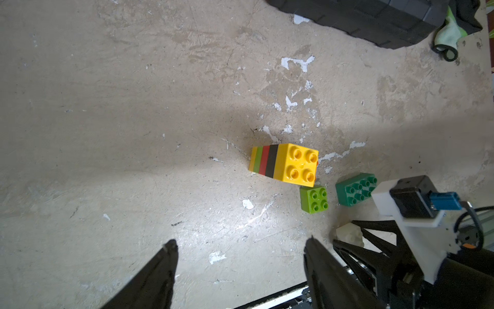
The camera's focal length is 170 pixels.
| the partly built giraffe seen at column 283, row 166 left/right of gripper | right |
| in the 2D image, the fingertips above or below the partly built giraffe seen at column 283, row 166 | below |
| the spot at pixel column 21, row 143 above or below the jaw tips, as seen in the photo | above |
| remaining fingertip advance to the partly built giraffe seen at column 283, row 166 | 7 centimeters |
